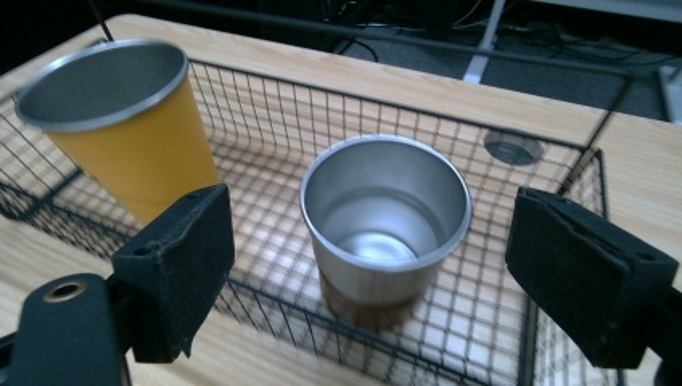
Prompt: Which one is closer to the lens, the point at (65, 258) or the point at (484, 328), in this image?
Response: The point at (484, 328).

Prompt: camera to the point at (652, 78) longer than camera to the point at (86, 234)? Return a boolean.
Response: True

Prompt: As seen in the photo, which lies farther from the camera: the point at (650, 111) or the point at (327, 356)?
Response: The point at (650, 111).

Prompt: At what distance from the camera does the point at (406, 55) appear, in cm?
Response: 162 centimeters.

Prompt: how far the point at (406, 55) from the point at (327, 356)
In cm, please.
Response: 163 centimeters.

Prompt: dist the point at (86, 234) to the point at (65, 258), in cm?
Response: 2 centimeters.

